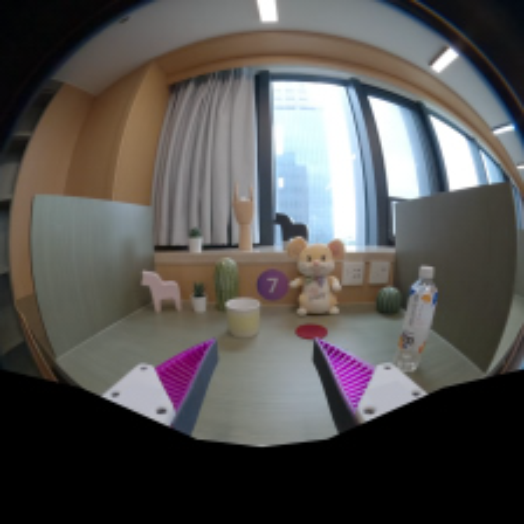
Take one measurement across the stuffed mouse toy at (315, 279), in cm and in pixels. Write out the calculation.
True span ≈ 22.0 cm
Edges: (315, 244), (315, 312)
Span in the image = 312 - 244 = 68 px
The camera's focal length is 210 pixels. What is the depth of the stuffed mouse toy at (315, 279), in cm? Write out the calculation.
Distance from the camera = focal length * true span / span in the image = 210 * 22.0 / 68 = 67.9 cm
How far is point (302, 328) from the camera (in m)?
0.553
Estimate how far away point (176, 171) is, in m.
0.982
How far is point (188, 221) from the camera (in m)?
1.032
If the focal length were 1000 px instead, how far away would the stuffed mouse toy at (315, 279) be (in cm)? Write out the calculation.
Distance from the camera = focal length * true span / span in the image = 1000 * 22.0 / 68 = 323.5 cm
